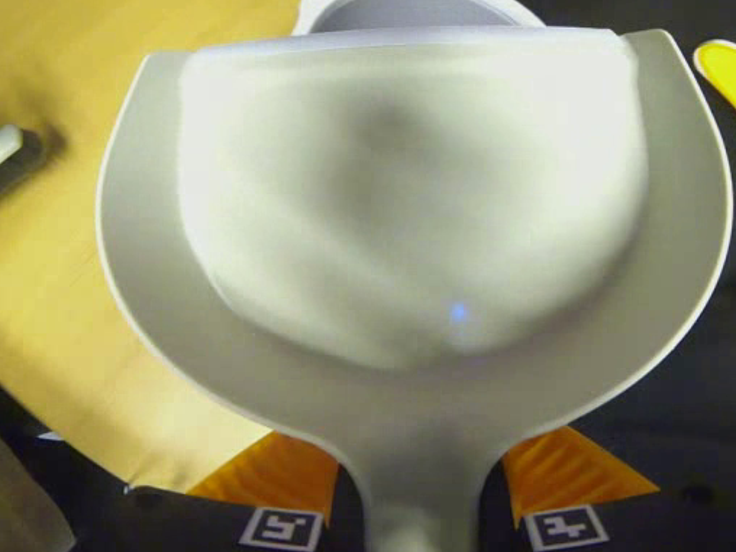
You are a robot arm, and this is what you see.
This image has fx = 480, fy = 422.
Q: Which is further into the scene, the surface at (533, 384) or the surface at (148, 183)?
A: surface at (148, 183)
Q: Which is the closer of the two, the surface at (73, 284) or the surface at (247, 187)?
A: surface at (247, 187)
Q: Is the surface at (70, 422) nearer to the camera than the surface at (593, 57), or the other way round?
A: surface at (593, 57)
Q: Please verify whether the lens is less than 0.2 meters from the surface at (80, 12). (yes/no)
A: no
Q: How much is the distance from the surface at (533, 384) to the surface at (247, 187), in metres?
A: 0.128
Q: Give an estimate of the distance between the surface at (73, 284) and the surface at (148, 183). Give it in metres.
A: 0.401
